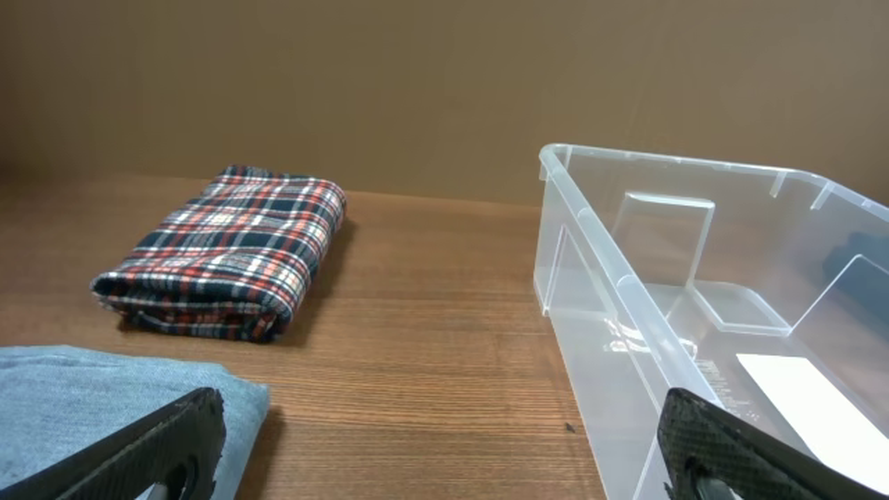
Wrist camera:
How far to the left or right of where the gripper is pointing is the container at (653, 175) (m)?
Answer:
Right: 0.196 meters.
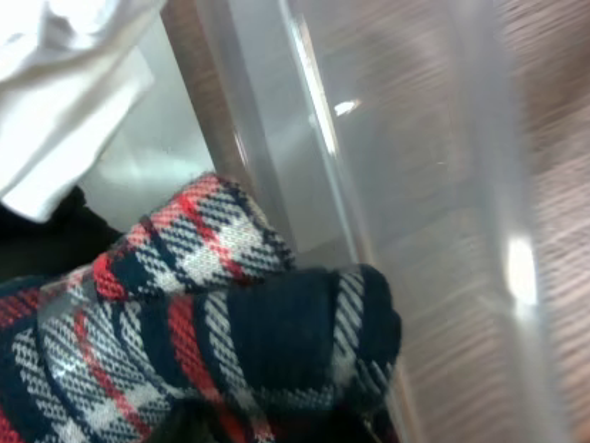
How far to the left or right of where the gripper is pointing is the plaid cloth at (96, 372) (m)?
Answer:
Left: 0.032 meters.
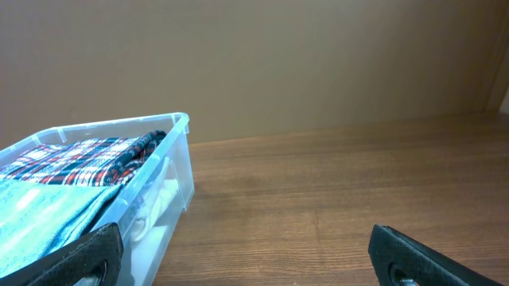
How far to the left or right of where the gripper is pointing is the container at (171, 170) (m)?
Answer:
Left: 0.112 meters.
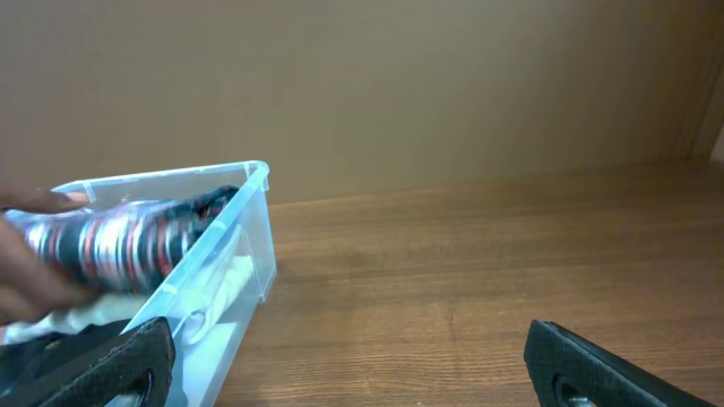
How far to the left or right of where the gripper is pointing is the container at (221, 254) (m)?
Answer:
Left: 0.115 meters.
